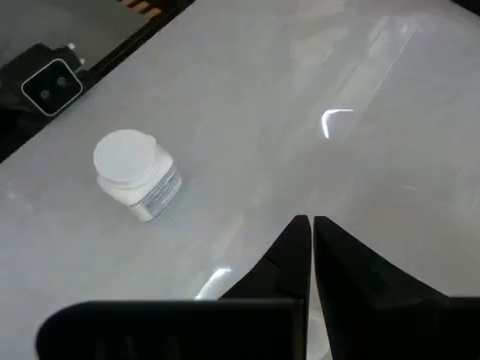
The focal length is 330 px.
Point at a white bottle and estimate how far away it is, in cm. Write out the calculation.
Position in the image: (139, 175)
Edge pixels: (111, 195), (159, 147)
Apparent size = sqrt((159 - 111)**2 + (195 - 147)**2) = 68 px
Real size ~ 4.7 cm
Depth = focal length * real size / apparent size = 330 * 4.7 / 68 = 22.8 cm
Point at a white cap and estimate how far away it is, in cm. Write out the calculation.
Position in the image: (125, 149)
Edge pixels: (95, 148), (152, 163)
Apparent size = sqrt((152 - 95)**2 + (163 - 148)**2) = 59 px
Real size ~ 3.6 cm
Depth = focal length * real size / apparent size = 330 * 3.6 / 59 = 20.1 cm
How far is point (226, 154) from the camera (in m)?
0.309
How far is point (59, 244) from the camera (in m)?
0.258
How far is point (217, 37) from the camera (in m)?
0.362
